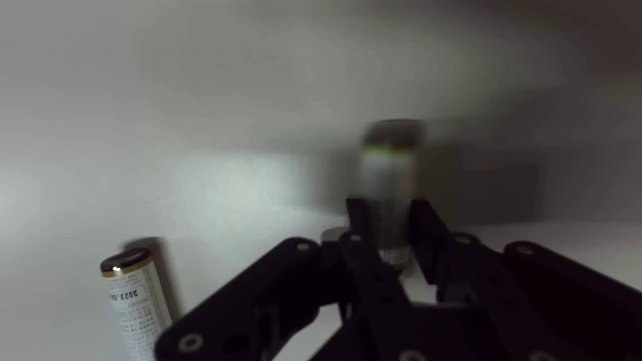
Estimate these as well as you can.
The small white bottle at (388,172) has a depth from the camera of 15.7 centimeters.
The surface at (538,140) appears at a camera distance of 17.4 centimeters.
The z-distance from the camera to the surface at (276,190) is 18.9 centimeters.
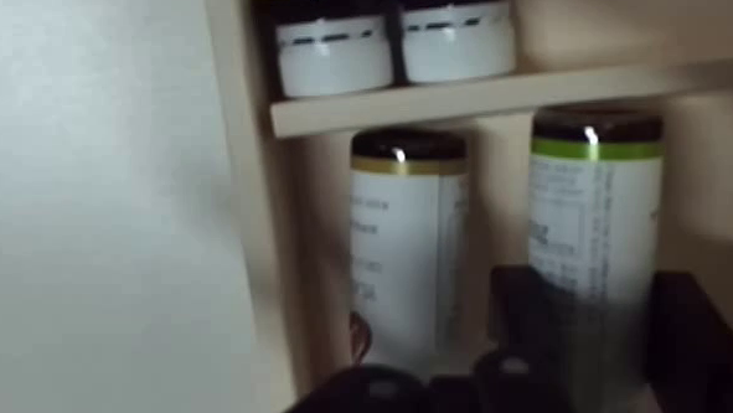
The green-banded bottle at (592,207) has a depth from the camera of 15.8 centimeters.
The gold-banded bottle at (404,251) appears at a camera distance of 18.0 centimeters.
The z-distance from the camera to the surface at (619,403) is 16.5 centimeters.
